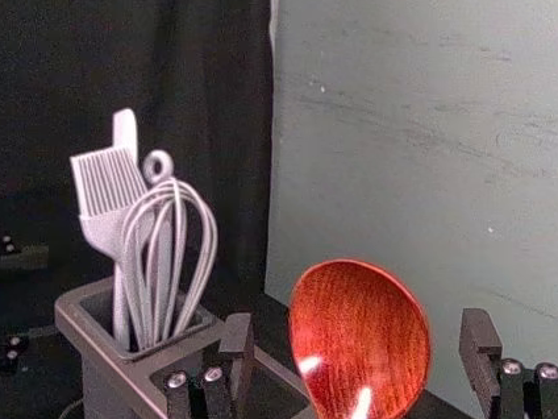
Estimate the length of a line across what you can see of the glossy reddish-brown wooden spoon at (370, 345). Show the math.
Actual size: about 5.6 cm
Opposite edges: (293, 348), (430, 344)
Apparent size = sqrt((430 - 293)^2 + (348 - 344)^2) = 137 px
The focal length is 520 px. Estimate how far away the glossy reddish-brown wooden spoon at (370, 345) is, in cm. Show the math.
Distance = focal length * actual size / apparent size = 520 * 5.6 / 137 = 21.3 cm
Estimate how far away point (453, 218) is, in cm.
75.6
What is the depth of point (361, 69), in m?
0.818
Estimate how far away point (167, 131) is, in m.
0.889
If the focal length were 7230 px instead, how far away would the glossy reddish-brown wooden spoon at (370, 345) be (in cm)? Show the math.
Distance = focal length * actual size / apparent size = 7230 * 5.6 / 137 = 295.5 cm
